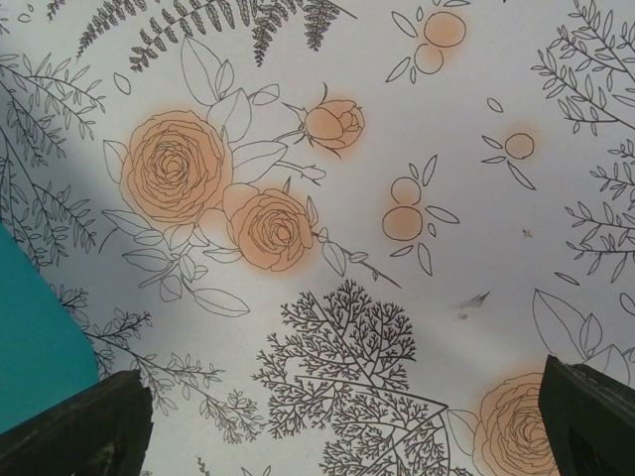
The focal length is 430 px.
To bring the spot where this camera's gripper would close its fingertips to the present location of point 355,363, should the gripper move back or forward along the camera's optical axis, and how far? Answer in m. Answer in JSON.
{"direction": "forward", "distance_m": 0.043}

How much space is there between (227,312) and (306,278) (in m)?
0.03

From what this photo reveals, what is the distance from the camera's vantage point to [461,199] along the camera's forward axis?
13.0 centimetres

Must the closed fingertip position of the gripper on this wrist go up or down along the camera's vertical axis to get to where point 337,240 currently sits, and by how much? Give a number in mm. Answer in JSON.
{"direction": "up", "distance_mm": 34}

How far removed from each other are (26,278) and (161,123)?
7.2 cm

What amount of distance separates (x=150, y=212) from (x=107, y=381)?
0.251 ft

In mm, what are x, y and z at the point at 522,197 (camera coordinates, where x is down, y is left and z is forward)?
(-12, -63, 126)

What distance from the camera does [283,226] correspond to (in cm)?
14.2

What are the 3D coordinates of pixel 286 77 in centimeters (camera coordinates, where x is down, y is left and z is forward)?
(-5.3, 1.0, 14.1)

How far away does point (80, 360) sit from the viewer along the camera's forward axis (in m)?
0.15

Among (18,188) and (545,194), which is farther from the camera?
(18,188)

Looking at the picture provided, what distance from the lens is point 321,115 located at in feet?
0.46

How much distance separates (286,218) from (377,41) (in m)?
0.06

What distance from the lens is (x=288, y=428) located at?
0.14 meters

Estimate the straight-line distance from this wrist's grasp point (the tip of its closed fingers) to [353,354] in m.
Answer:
0.04

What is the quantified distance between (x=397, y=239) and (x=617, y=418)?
7.6 cm

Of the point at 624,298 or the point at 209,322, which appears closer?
the point at 624,298

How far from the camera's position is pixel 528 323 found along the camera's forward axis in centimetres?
12.6

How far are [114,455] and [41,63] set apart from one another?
142mm

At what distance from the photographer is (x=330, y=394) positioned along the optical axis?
0.14m

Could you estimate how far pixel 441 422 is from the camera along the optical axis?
13.2 cm

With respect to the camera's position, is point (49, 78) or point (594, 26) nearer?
point (594, 26)

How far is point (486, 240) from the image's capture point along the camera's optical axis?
128mm

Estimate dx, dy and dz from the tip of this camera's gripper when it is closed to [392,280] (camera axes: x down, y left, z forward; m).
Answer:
(-0.021, -0.016, 0.040)

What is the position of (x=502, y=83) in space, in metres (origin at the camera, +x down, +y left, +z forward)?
(-0.047, -0.057, 0.127)
